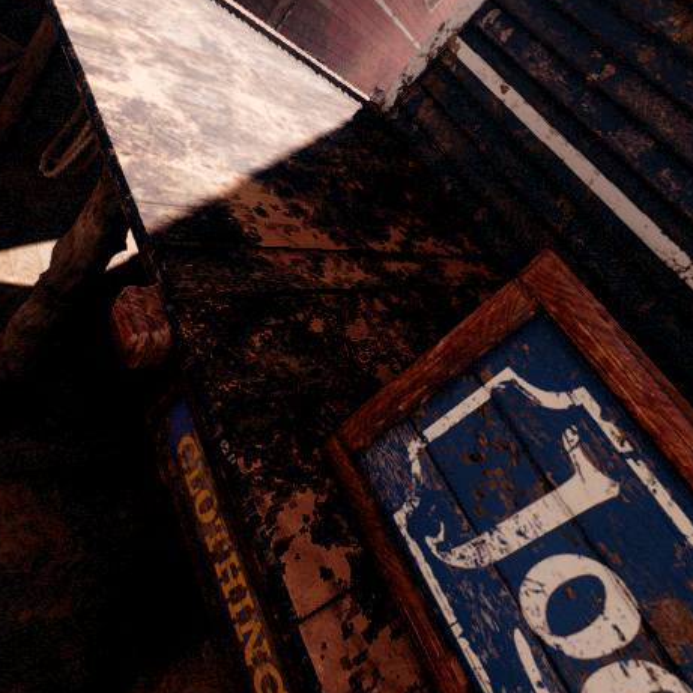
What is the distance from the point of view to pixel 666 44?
8.51 feet

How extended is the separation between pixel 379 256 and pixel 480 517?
152cm

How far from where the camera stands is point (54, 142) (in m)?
3.00

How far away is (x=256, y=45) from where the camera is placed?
3400 mm

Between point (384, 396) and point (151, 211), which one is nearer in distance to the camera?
point (384, 396)

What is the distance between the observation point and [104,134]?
193 cm

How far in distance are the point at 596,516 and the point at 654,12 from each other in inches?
125

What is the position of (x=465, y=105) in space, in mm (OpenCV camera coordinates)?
(902, -1821, 3401)

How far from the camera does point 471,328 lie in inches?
48.4

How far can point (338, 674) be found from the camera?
1.21 metres

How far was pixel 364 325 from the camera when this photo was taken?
6.69 ft

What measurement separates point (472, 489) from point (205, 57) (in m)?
2.91

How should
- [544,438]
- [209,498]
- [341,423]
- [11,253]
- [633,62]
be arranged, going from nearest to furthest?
1. [544,438]
2. [341,423]
3. [209,498]
4. [633,62]
5. [11,253]

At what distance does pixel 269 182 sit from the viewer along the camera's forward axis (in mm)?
2318

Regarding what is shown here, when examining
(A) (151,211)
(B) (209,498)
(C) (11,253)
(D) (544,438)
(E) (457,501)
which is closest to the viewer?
(D) (544,438)

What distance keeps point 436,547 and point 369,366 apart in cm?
75

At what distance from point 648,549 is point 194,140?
89.3 inches

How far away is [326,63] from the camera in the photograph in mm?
10589

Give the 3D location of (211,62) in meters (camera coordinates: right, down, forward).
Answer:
(-0.82, -1.74, 2.84)

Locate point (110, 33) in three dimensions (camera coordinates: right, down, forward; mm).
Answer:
(-1217, -1630, 2448)

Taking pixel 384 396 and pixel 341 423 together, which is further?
pixel 341 423

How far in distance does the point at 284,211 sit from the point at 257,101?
1058mm
